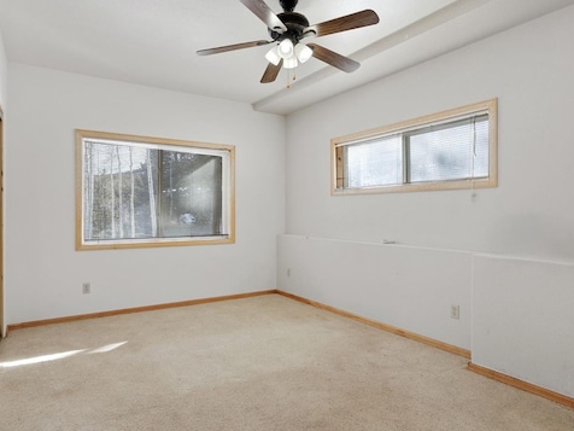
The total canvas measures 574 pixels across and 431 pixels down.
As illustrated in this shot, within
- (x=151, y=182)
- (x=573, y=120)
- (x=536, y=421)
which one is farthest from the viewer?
(x=151, y=182)

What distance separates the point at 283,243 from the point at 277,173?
1048mm

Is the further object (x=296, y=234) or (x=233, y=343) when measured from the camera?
(x=296, y=234)

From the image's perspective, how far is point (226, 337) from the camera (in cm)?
359

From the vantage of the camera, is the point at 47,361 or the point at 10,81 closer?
the point at 47,361

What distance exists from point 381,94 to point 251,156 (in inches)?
78.5

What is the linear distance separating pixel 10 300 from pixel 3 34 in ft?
8.15

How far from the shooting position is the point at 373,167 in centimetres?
444

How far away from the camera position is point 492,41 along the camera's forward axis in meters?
3.26

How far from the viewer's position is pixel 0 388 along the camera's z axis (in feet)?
7.95

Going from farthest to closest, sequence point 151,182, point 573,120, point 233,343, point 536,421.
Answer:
point 151,182 → point 233,343 → point 573,120 → point 536,421

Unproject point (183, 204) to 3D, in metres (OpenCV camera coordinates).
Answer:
(-1.38, -0.14, 4.96)

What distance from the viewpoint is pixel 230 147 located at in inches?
205

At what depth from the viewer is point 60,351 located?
310 cm

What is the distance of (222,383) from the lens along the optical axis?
2614 mm

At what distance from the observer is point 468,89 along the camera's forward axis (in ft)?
11.3

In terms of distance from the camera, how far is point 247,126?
5382 mm

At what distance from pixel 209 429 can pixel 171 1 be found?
112 inches

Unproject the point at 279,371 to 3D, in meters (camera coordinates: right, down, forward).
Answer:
(-0.06, 1.18, 2.84)

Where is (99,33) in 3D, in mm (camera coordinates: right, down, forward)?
(-1600, -1549, 3169)

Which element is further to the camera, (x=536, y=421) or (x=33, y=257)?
(x=33, y=257)

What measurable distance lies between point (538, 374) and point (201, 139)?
4.18m

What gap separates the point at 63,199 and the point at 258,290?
9.14 ft
